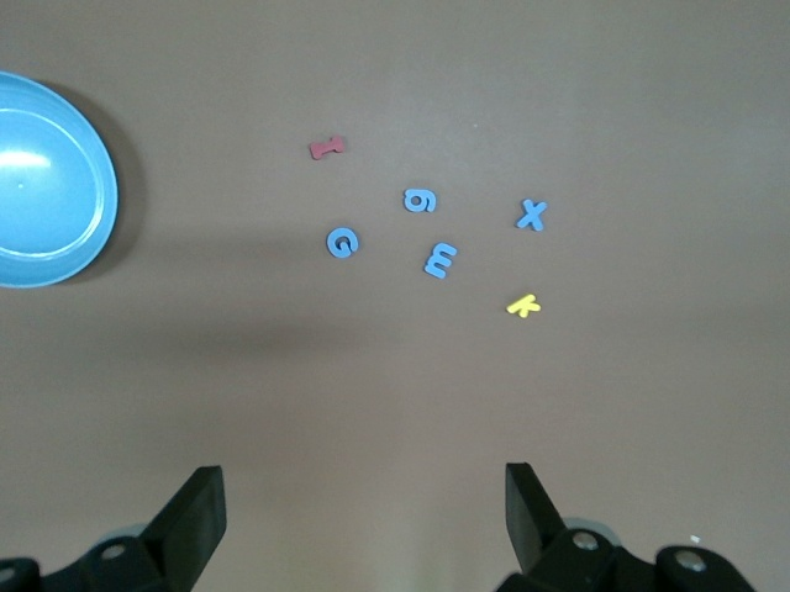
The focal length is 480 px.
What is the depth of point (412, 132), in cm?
49.3
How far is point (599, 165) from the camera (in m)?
0.52
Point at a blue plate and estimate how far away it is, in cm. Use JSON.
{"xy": [58, 185], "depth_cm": 46.3}
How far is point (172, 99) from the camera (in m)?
0.46
